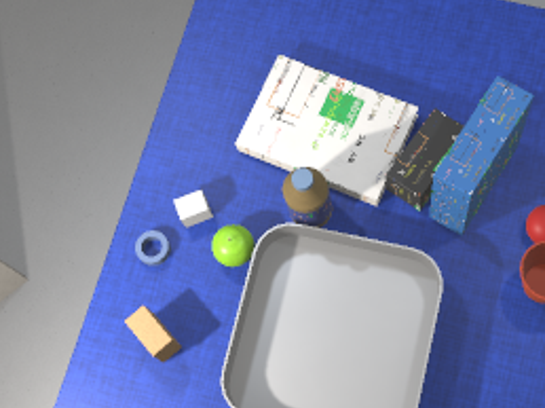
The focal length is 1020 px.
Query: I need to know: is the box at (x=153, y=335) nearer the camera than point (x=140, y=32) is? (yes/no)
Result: yes
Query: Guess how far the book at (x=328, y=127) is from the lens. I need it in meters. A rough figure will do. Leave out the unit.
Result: 1.6
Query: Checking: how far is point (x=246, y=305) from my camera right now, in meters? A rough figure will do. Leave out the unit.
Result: 1.5
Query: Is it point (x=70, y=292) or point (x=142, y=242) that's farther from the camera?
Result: point (x=70, y=292)
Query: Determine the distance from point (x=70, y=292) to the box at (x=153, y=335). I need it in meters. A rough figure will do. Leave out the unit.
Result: 0.9
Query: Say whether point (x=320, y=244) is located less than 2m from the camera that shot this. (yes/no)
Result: yes
